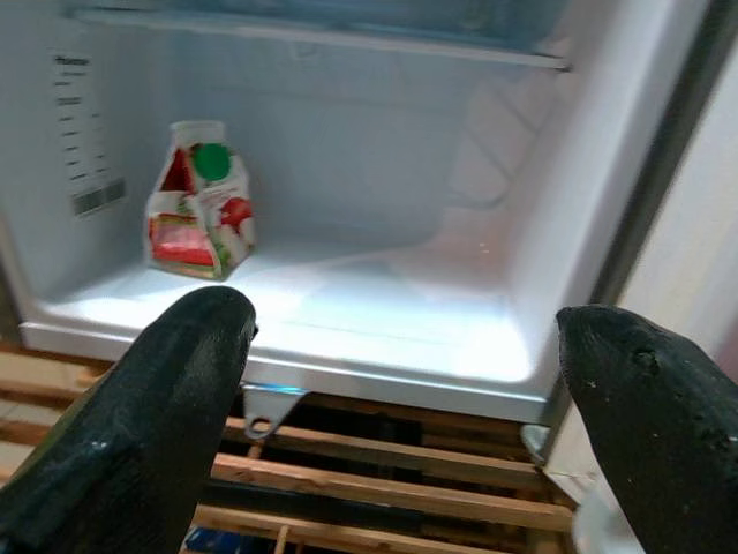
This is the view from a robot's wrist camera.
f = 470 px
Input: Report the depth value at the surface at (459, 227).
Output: 453 mm
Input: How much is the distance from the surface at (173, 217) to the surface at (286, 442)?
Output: 186 mm
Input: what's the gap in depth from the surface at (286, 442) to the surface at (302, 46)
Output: 92 mm
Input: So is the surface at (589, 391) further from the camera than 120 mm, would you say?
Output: No
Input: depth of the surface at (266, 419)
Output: 309 mm
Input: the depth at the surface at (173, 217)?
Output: 354 mm
